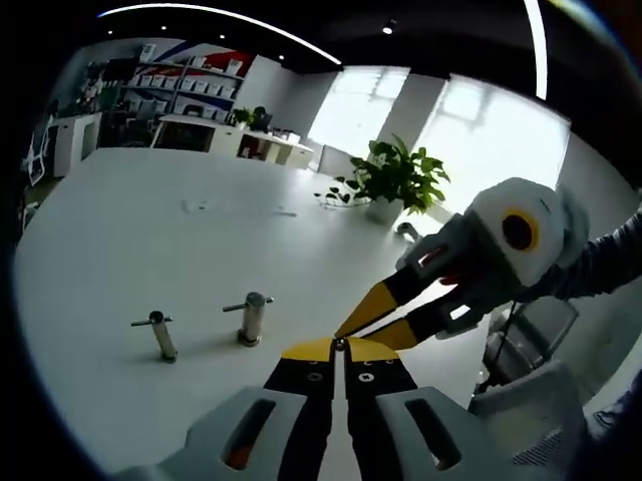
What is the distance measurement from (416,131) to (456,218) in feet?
9.315

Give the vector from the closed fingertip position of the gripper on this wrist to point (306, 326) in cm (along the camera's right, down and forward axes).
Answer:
(-4.2, 4.7, 14.8)

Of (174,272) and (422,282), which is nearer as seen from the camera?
(422,282)

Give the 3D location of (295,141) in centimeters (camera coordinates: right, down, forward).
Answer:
(-72.5, -187.4, 347.9)

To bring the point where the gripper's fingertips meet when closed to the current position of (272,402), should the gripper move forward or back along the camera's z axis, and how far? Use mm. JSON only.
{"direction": "back", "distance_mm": 63}

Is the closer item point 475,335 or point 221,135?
point 475,335

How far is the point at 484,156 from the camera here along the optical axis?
1.899 meters

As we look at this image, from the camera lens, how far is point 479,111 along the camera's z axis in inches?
71.81

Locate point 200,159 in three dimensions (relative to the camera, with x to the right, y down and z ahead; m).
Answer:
(-0.534, -0.338, 0.666)

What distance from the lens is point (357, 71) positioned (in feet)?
10.277

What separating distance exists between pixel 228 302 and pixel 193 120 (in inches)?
123.09

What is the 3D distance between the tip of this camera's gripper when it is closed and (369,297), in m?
0.037

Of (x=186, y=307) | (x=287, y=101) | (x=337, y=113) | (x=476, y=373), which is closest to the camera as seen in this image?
(x=186, y=307)

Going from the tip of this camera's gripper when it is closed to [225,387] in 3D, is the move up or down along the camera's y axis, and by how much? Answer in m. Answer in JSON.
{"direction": "down", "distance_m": 0.075}

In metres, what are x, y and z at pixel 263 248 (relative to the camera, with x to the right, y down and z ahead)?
(-0.132, 0.005, 0.375)

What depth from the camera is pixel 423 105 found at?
225.2 centimetres

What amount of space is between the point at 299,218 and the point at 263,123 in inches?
131.06

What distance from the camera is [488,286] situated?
12.6 centimetres

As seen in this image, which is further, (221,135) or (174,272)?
(221,135)

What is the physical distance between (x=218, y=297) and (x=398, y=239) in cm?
66.8

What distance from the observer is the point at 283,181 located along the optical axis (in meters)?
0.818

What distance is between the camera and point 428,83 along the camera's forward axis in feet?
7.055

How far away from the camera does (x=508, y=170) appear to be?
5.602 feet

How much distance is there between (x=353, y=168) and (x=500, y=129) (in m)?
1.940

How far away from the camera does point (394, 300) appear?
0.432 feet

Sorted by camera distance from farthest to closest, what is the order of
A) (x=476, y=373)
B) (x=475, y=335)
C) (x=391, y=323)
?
1. (x=475, y=335)
2. (x=476, y=373)
3. (x=391, y=323)

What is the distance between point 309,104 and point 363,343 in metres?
5.115
